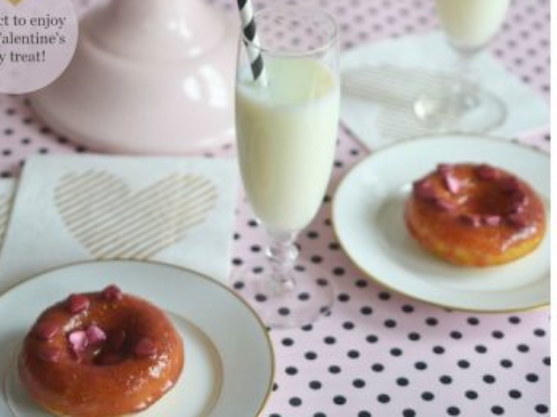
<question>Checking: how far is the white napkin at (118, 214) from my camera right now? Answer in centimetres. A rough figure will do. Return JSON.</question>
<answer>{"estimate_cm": 113}</answer>
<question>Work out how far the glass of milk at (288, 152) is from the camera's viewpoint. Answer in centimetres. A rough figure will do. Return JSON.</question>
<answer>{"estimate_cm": 102}</answer>
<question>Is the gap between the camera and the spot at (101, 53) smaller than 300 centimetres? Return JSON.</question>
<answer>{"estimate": true}</answer>
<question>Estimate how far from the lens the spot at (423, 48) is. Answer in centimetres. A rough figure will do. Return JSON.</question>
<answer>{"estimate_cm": 131}</answer>
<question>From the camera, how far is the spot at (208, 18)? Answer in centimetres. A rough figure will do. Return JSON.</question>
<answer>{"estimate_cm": 127}</answer>
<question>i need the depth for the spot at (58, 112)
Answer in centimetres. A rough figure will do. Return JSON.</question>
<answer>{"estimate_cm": 121}</answer>
